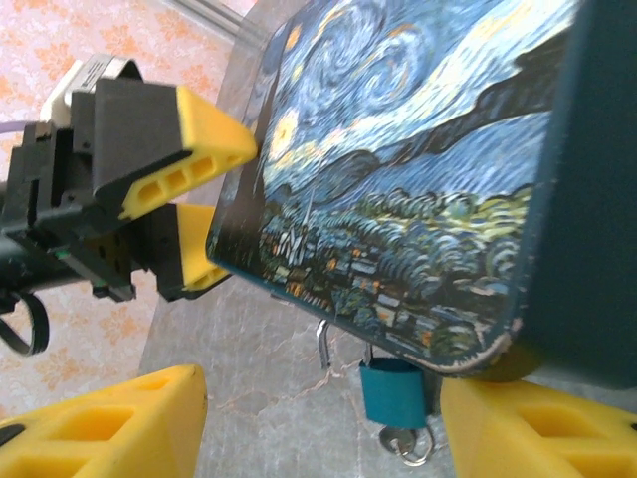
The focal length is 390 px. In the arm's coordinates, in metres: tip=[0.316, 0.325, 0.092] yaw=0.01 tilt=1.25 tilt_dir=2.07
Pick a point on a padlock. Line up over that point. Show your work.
Padlock: pixel (392, 382)
Where the gripper would land: (328, 382)
Error right in the image ~ -0.028 m, after correcting for the viewing angle (in raw pixels, the point is right of the landing spot)
Error up in the image ~ 0.009 m
Image right, in the arm's axes = (cos(yaw), sin(yaw)) = (cos(0.01), sin(0.01)) = (1.000, 0.010)
Image up, in the arm's axes = (-sin(yaw), cos(yaw)) = (-0.010, 1.000)
Move = error right * image right + error up * image up = -0.028 * (1.000, 0.010) + 0.009 * (-0.010, 1.000) = (-0.028, 0.009) m
Goal = tip + move = (0.316, 0.325) + (-0.028, 0.009) = (0.288, 0.334) m
Distance to move = sqrt((-0.028)**2 + 0.009**2) = 0.029 m
Lined up before moving (within 0.02 m)? 0.029 >= 0.02, so no
